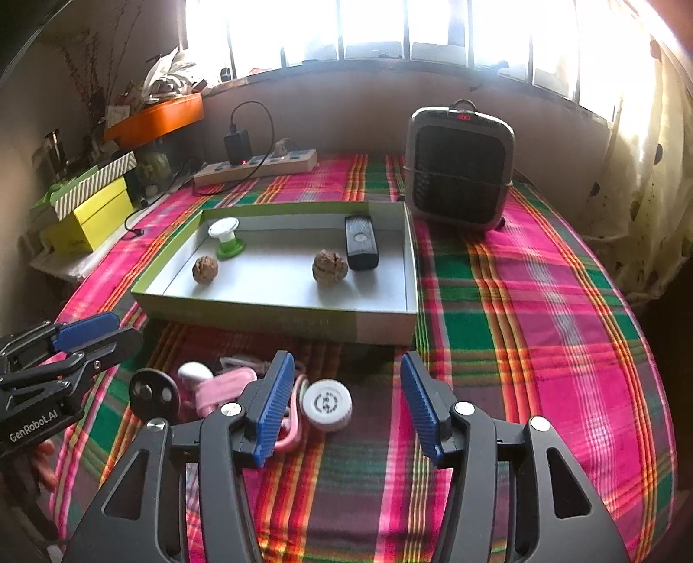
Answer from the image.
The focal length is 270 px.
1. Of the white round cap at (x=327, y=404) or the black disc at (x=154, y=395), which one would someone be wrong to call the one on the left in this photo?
the white round cap
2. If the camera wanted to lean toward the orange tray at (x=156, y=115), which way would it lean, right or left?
left
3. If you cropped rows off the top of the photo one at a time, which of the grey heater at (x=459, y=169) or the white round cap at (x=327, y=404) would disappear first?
the grey heater
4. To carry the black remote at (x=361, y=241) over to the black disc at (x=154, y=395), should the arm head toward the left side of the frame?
yes
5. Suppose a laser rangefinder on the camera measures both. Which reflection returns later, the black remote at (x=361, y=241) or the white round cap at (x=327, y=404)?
the black remote
